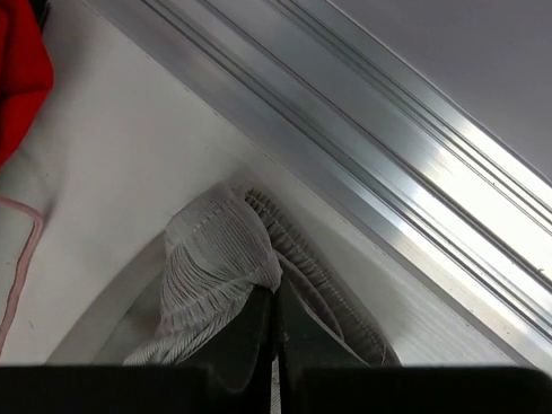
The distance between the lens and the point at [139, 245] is 24.2 cm.
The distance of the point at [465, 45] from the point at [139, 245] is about 19.5 cm.
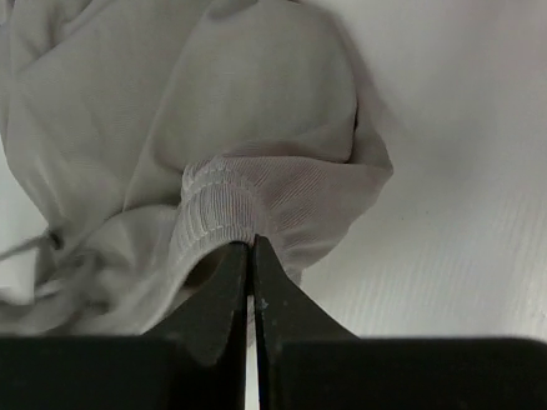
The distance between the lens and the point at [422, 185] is 27.8 cm.
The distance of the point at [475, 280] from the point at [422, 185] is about 5.9 cm.
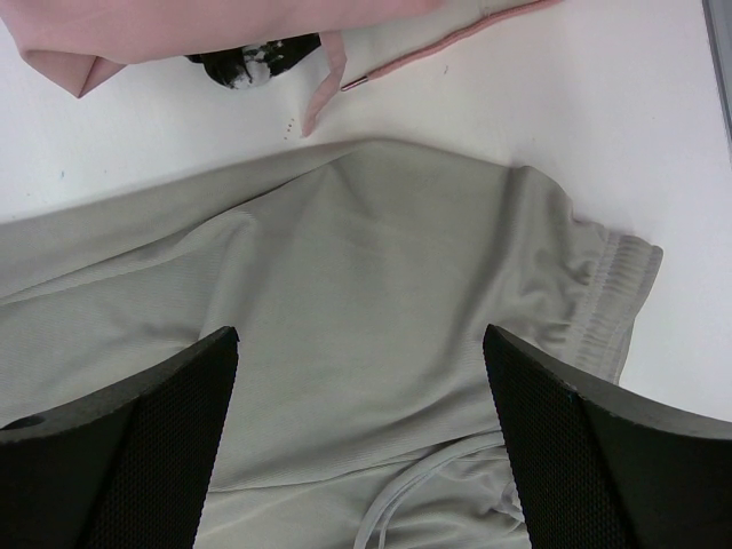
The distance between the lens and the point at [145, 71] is 26.6 cm.
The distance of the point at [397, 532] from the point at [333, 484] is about 5.5 cm.
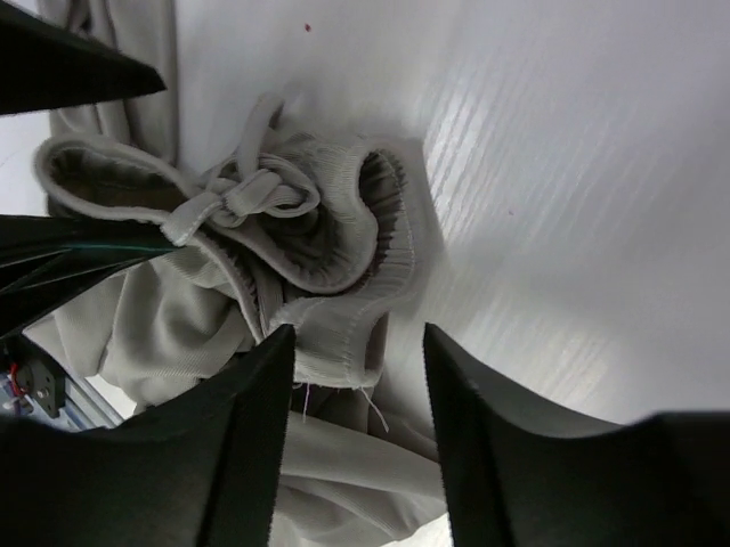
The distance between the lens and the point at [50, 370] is 41.8 cm.
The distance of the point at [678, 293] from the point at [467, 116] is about 9.2 cm.
